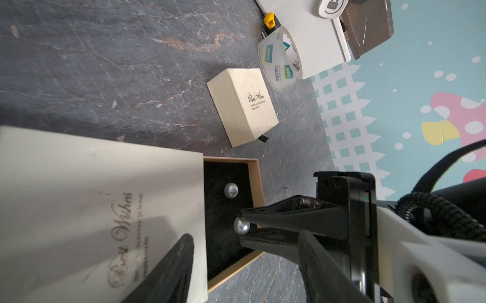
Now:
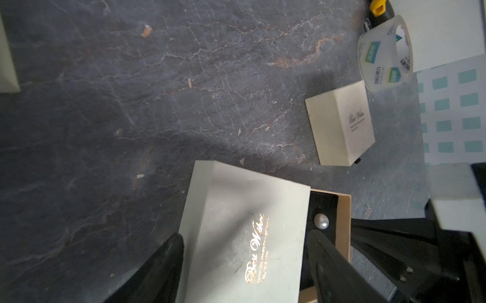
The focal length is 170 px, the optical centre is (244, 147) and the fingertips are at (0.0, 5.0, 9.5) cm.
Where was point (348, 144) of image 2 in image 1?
[249, 119]
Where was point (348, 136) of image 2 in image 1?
[249, 113]
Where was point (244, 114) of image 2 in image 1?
[121, 85]
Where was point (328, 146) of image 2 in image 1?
[233, 125]
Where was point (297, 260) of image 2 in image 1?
[199, 237]
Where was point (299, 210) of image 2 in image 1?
[191, 181]
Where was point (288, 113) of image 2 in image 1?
[187, 94]
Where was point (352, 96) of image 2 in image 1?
[250, 79]
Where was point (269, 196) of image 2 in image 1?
[138, 169]
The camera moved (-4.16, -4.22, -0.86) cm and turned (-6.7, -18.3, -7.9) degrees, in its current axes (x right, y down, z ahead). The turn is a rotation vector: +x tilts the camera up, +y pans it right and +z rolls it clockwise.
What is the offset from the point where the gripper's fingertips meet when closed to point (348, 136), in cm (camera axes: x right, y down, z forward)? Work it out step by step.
In image 1: (249, 113)
Lens distortion: small
With the camera's turn undone = (249, 113) rotated by (6.7, 18.3, 7.9) degrees = (314, 94)
Disparity in y = 94 - 136 = -42 px
Pixels from centre = 94 - 147 = -53 px
Depth = (focal length · move down - pixels from centre · move ahead) / disparity = (170 · (-4.22) - (-53) · (-0.86)) / (-42) = (-717.4 - 45.58) / (-42) = -762.98 / (-42) = 18.2 cm
Right of the camera ≈ 11.1 cm
Down from the camera ≈ -1.0 cm
Offset = (right, down, depth) - fingertips = (11.1, -1.0, 18.2) - (0.0, 5.0, 9.5) = (11.1, -6.0, 8.7) cm
Is that point where the fingertips would close? no
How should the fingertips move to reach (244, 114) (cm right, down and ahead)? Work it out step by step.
In image 1: (121, 85)
Lens distortion: small
With the camera's turn undone = (121, 85) rotated by (6.7, 18.3, 7.9) degrees = (196, 61)
Disparity in y = 61 - 114 = -53 px
Pixels from centre = 61 - 147 = -86 px
Depth = (focal length · move down - pixels from centre · move ahead) / disparity = (170 · (-4.22) - (-86) · (-0.86)) / (-53) = (-717.4 - 73.96) / (-53) = -791.36 / (-53) = 14.9 cm
Right of the camera ≈ -0.1 cm
Down from the camera ≈ -2.7 cm
Offset = (right, down, depth) - fingertips = (-0.1, -2.7, 14.9) - (0.0, 5.0, 9.5) = (-0.1, -7.7, 5.4) cm
Is that point where the fingertips would close? no
